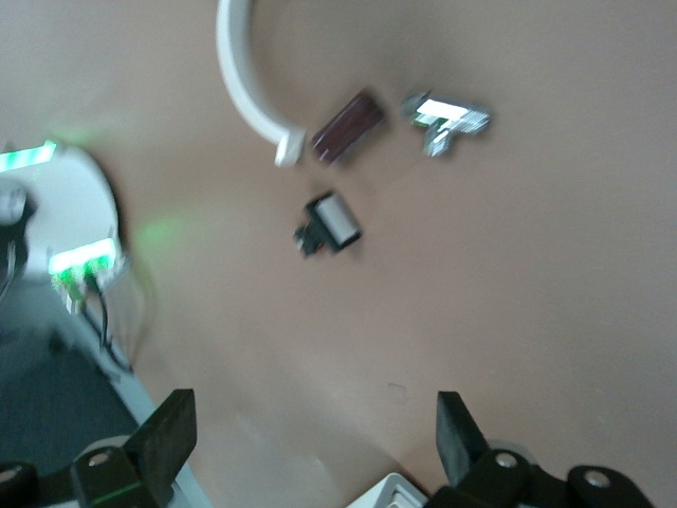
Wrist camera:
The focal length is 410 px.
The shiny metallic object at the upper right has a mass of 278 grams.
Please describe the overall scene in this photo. The photo shows a plain beige surface with a few small objects near the upper middle, including a dark brown block, a shiny metallic item and a black and grey item. A curved white piece extends from the top edge, and a rounded white device with glowing green lights and dark cables is at the left. Black gripper parts are visible along the bottom edge.
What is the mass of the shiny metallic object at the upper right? The shiny metallic object has a mass of 278 grams.
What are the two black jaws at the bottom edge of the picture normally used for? Gripping and holding objects
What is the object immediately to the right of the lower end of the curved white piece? A dark brown rectangular block
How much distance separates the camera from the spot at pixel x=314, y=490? Around 55.7 centimeters.
